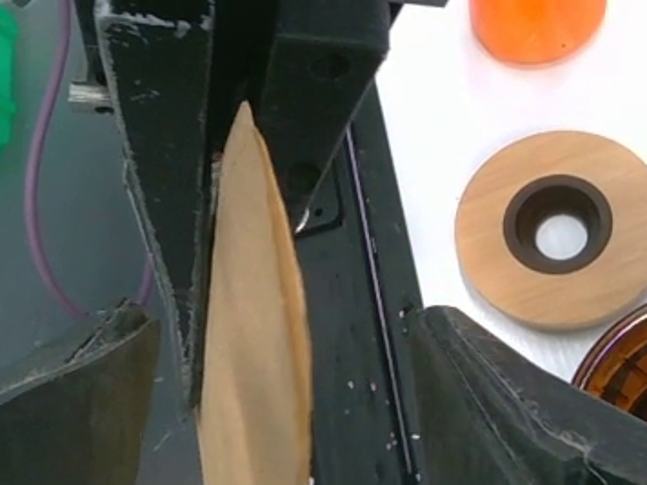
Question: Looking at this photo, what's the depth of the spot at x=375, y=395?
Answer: 49.3 centimetres

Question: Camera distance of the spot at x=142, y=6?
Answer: 13.9 centimetres

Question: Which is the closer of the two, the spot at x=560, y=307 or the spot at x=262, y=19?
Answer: The spot at x=262, y=19

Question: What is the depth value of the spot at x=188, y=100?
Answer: 15.7 centimetres

